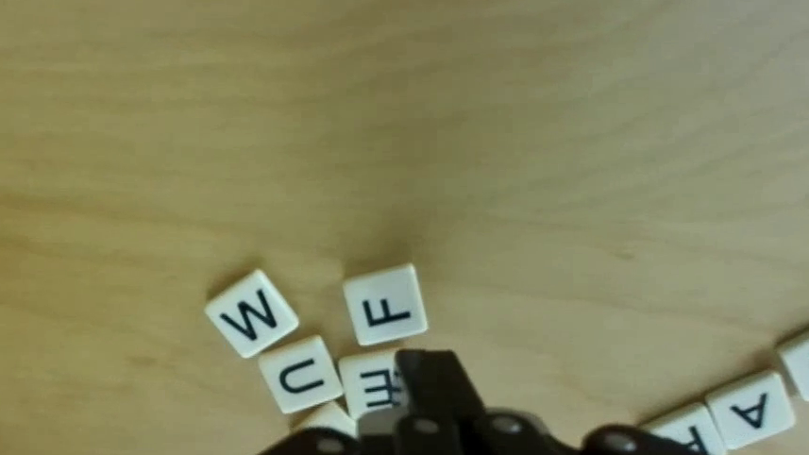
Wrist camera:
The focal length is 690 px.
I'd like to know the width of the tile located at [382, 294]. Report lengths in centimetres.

Best guess: 1.9 cm.

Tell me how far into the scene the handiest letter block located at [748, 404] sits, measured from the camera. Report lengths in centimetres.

It's about 18.7 cm away.

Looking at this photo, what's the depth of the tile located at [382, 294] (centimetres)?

About 17.8 cm.

